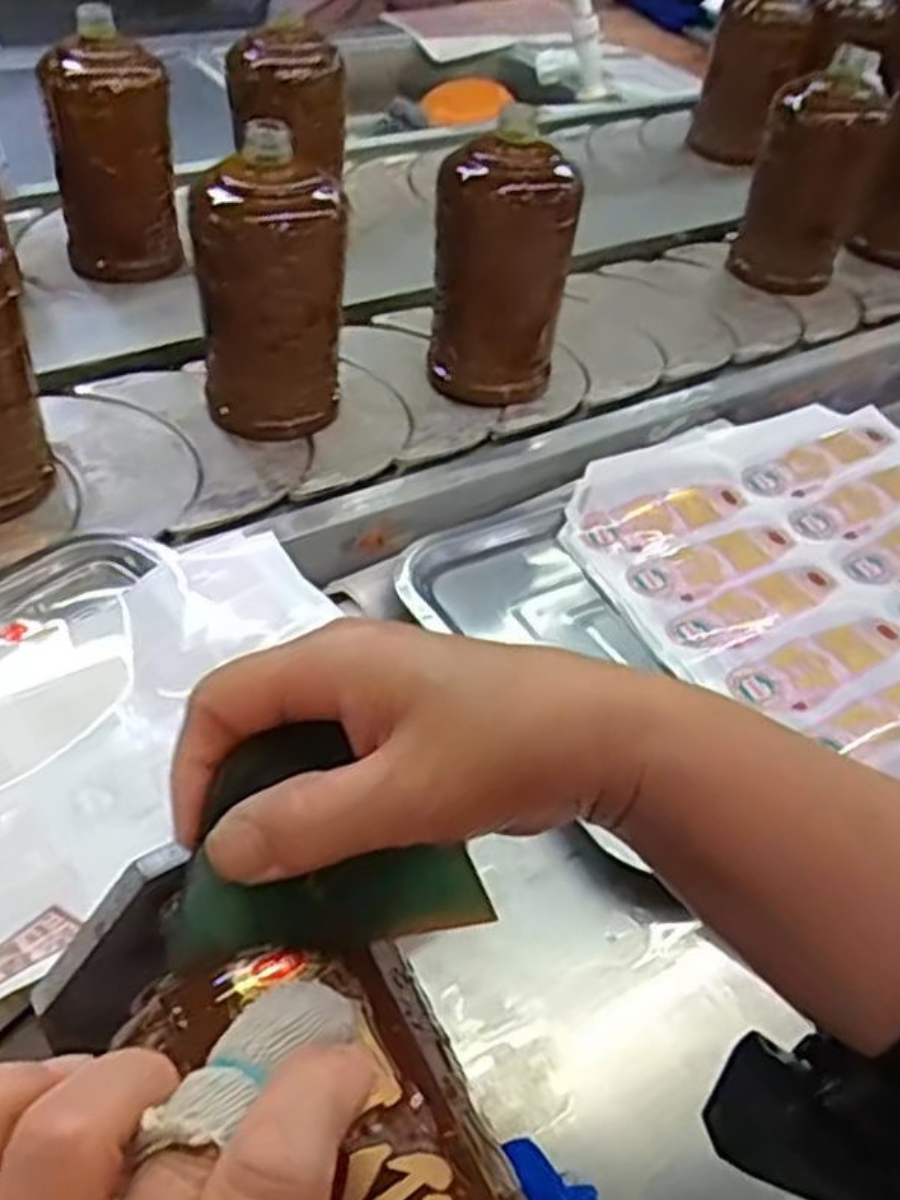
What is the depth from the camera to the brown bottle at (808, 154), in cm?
91.7
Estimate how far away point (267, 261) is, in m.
0.582
